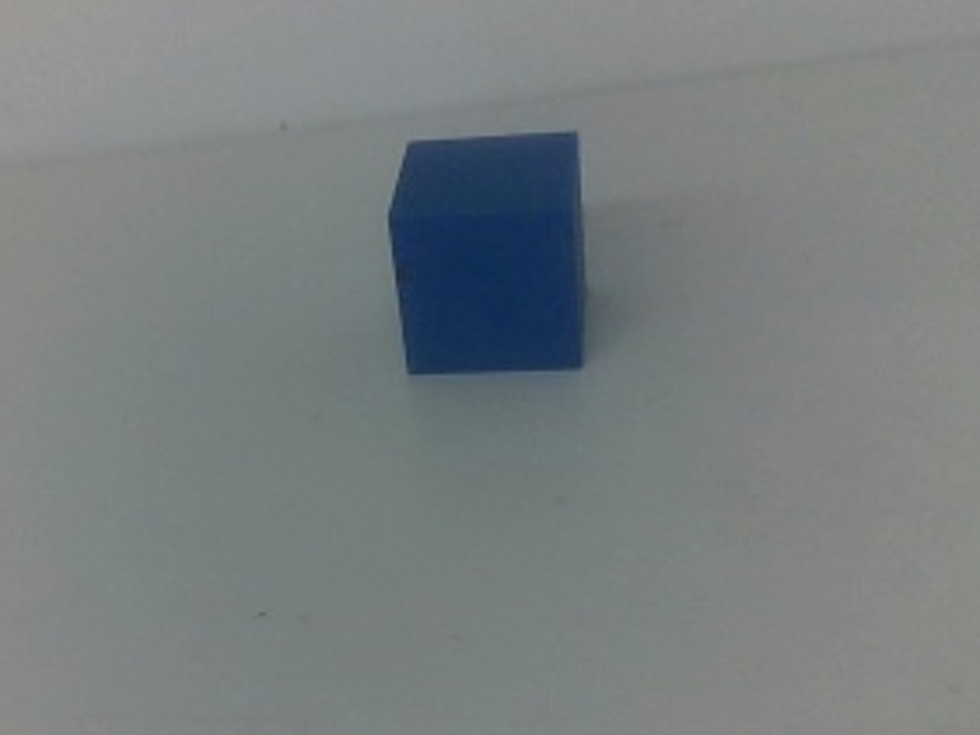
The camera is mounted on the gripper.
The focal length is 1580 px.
> I need the width of the blue cube at (x=488, y=236).
Options: 3 centimetres | 5 centimetres
5 centimetres
> distance from camera to the blue cube at (x=488, y=236)?
Options: 187 centimetres | 87 centimetres | 19 centimetres | 40 centimetres
40 centimetres
